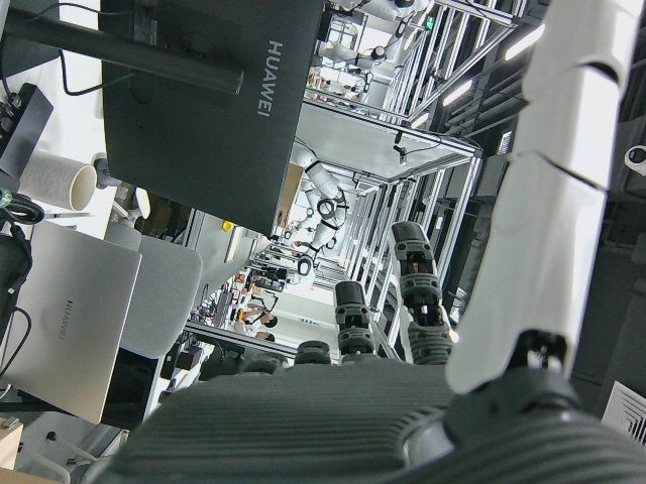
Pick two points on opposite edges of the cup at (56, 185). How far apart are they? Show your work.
Physical span ≈ 7.9 cm
Edge pixels: (51, 204), (64, 159)
Span in the image = √((64 - 51)² + (204 - 159)²) = 47 px
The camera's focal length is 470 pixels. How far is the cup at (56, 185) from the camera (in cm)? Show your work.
Distance from the camera = focal length · physical span / span in the image = 470 · 7.9 / 47 = 79.0 cm
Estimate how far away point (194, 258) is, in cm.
181.2
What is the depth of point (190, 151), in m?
0.759
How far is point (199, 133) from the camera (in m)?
0.736
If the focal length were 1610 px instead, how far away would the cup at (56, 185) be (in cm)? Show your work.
Distance from the camera = focal length · physical span / span in the image = 1610 · 7.9 / 47 = 270.6 cm
